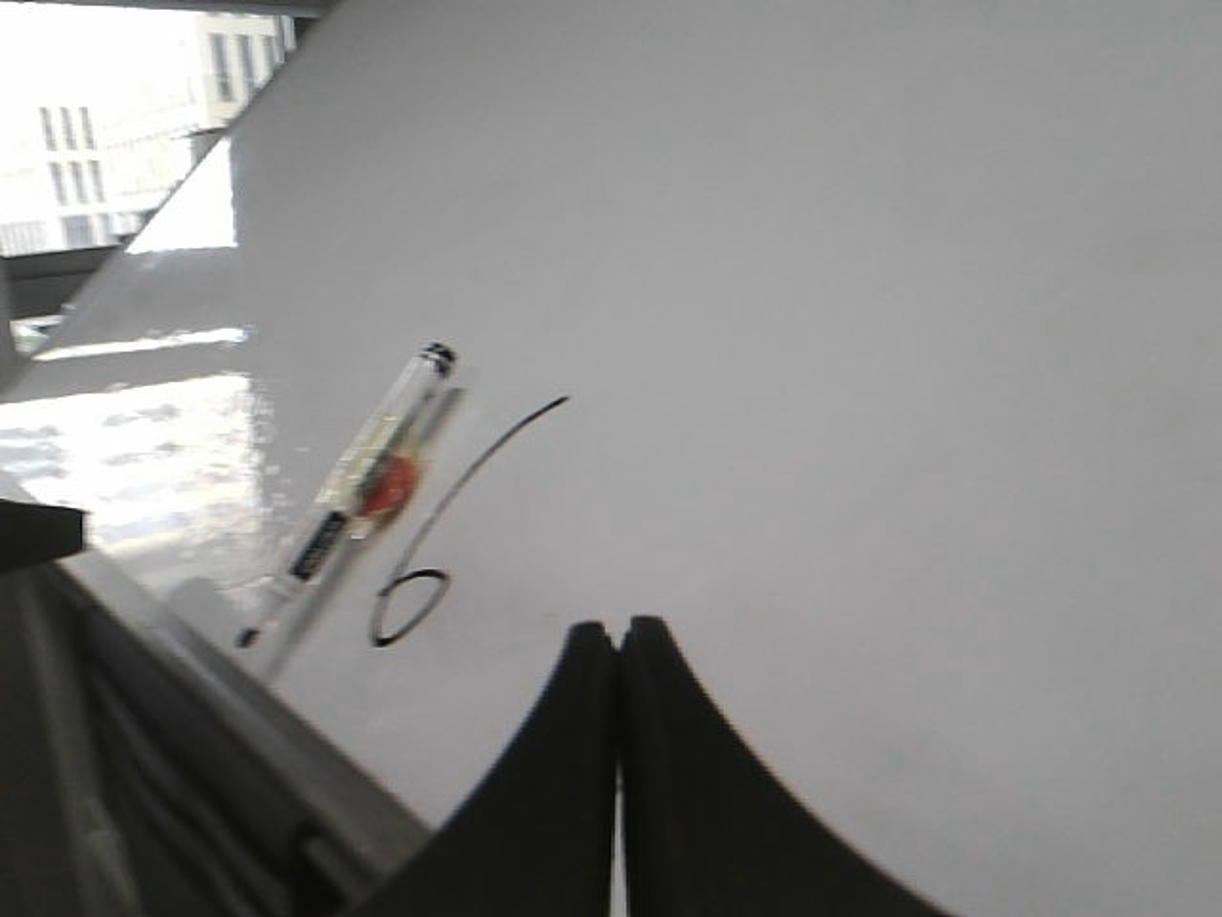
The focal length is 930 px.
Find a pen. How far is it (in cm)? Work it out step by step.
Position in the image: (354, 488)
Opposite edges: (296, 597), (453, 352)
Size in the image = √((453 − 296)² + (597 − 352)²) = 291 px
True size ≈ 11.5 cm
Distance = focal length × true size / size in the image = 930 × 11.5 / 291 = 36.8 cm
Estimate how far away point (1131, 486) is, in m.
0.219
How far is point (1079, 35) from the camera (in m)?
0.307
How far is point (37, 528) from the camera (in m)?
0.447
